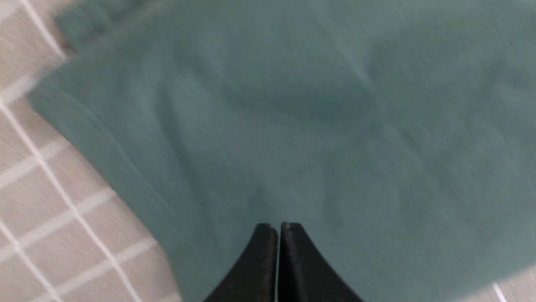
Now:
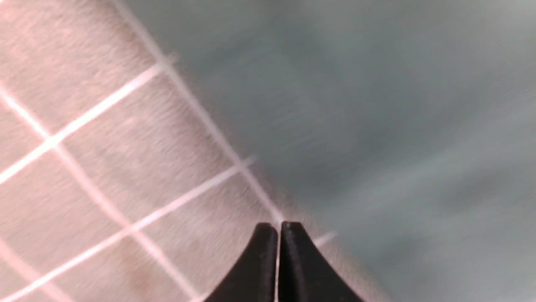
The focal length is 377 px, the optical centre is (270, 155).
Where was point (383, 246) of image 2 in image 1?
[362, 289]
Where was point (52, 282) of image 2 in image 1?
out of view
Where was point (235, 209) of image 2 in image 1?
hidden
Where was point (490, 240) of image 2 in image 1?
[424, 286]
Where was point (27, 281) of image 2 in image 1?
out of view
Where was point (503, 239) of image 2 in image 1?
[431, 286]
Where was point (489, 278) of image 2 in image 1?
out of view
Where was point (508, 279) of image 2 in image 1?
out of view
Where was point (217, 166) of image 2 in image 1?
hidden
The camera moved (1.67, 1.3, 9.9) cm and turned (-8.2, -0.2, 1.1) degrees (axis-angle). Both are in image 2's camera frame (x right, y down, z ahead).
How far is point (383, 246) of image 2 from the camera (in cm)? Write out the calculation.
Same point in image 1: (362, 289)
Lens distortion: small
With the camera's turn undone = (362, 289) rotated by (8.2, 0.2, -1.1) degrees = (362, 229)
Parallax in x = 362 - 383 = -21 px
Pixels from centre = 362 - 270 = 92 px
Depth = (focal length * move right - pixels from centre * move ahead) / parallax = (377 * 1.67 - 92 * 9.9) / (-21) = (629.59 - 910.8) / (-21) = -281.21 / (-21) = 13.4 cm
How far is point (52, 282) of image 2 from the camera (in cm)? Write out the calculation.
Same point in image 1: out of view, so can't triangulate
Estimated depth: about 14.7 cm
